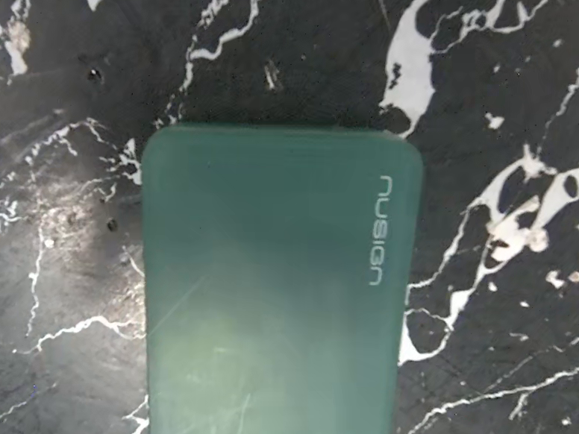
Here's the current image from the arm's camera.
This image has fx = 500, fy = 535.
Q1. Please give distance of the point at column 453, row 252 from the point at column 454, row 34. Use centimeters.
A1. 6.1 cm or so.

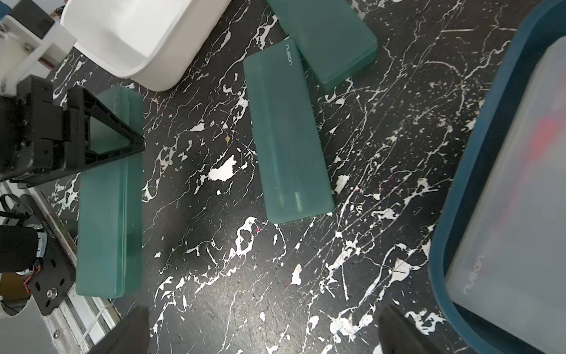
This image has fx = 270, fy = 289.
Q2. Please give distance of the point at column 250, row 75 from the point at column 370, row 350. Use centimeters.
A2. 29.5 cm or so.

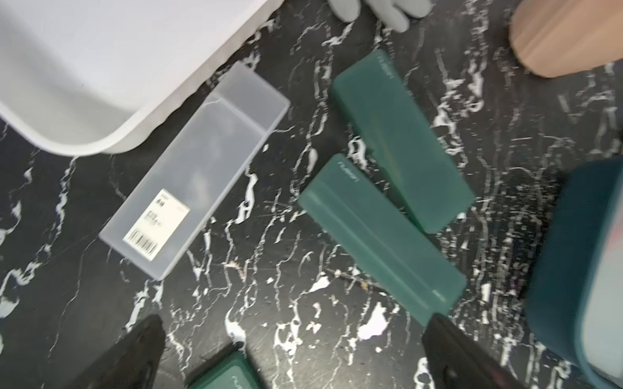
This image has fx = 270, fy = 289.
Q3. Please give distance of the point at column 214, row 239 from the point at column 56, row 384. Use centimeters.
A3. 18.6 cm or so.

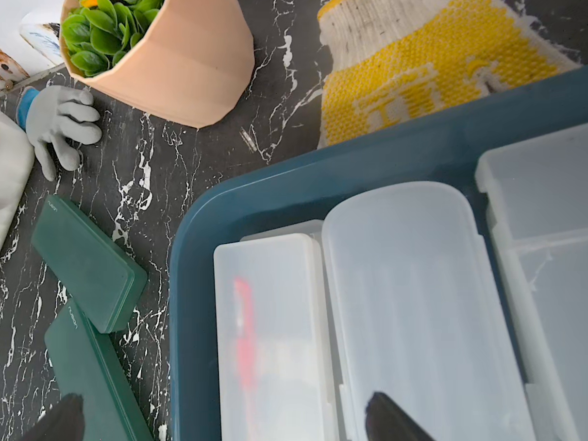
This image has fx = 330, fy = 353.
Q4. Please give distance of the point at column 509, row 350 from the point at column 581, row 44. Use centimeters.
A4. 16.8 cm or so.

